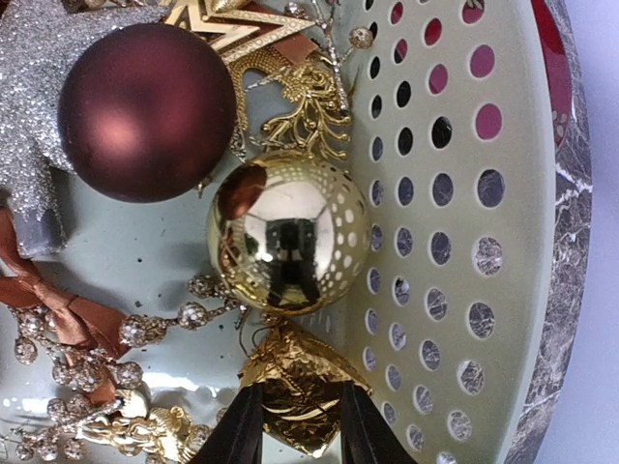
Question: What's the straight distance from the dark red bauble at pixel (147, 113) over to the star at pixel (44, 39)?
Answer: 2.6 inches

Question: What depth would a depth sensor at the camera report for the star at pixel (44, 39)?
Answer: 2.9 inches

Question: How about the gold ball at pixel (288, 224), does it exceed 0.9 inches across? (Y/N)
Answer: Y

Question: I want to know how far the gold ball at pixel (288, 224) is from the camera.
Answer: 3.3 inches

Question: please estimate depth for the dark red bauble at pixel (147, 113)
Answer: 2.5 inches

